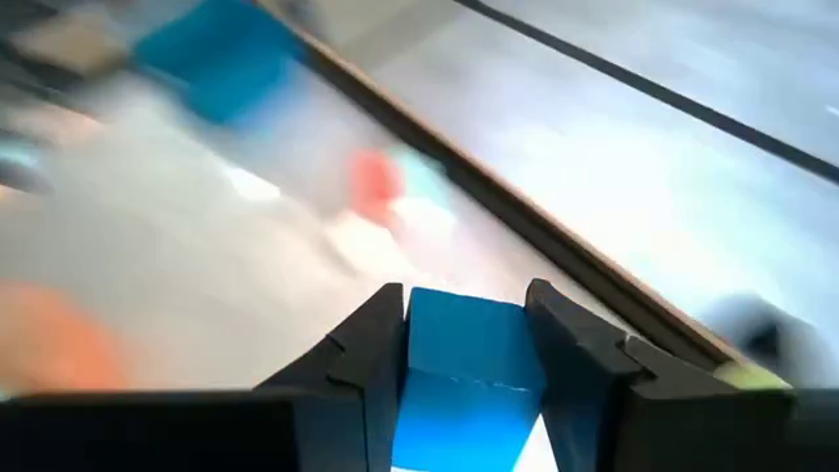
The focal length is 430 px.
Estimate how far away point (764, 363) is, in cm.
25.8
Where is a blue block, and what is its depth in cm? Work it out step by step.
Location: (476, 378)
Edge pixels: (406, 377), (542, 392)
Apparent size = √((542 − 406)² + (392 − 377)²) = 137 px
True size ≈ 2.7 cm
Distance from the camera = focal length × true size / apparent size = 430 × 2.7 / 137 = 8.5 cm
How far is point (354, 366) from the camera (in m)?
0.064
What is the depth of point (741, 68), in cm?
156.1
